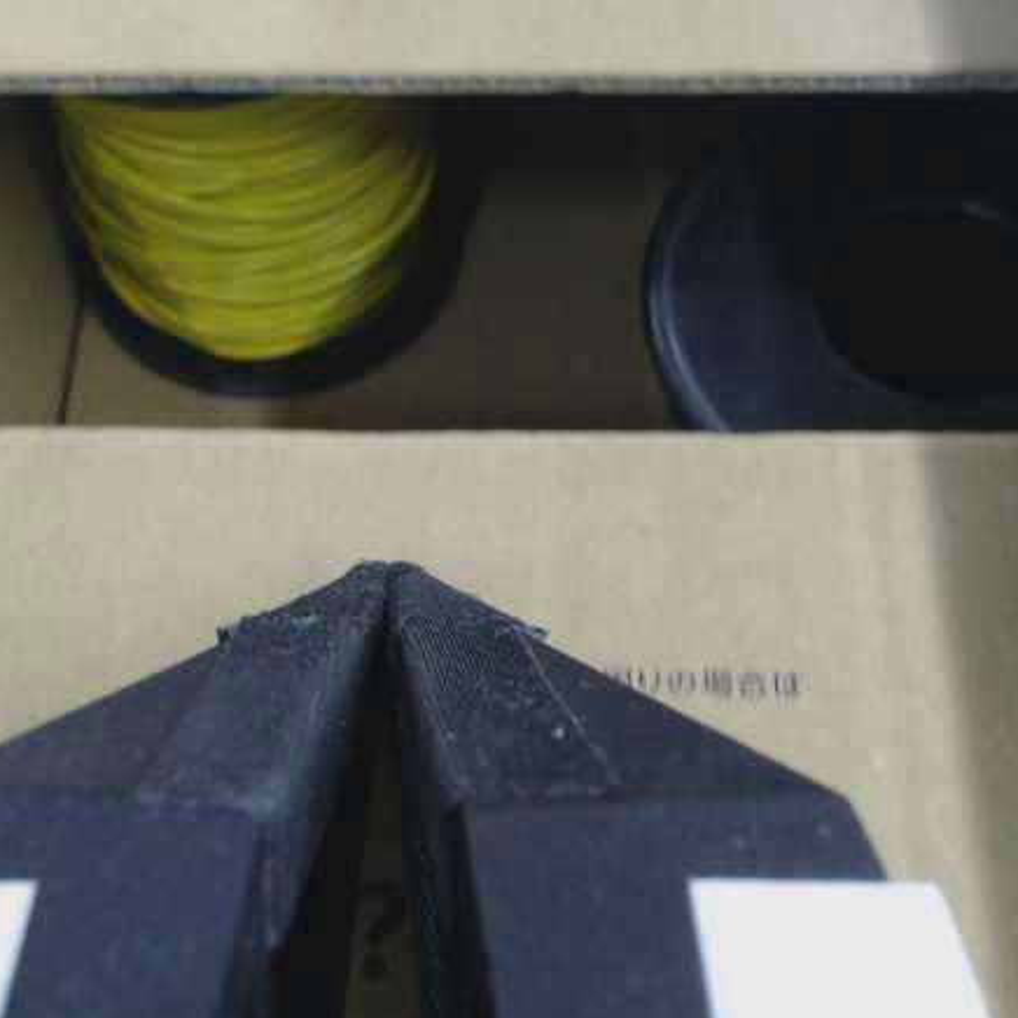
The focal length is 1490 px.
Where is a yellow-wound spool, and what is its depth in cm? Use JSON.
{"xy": [253, 222], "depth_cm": 24.4}
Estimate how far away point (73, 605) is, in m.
0.149
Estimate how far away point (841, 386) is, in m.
0.185
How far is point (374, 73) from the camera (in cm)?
18.9
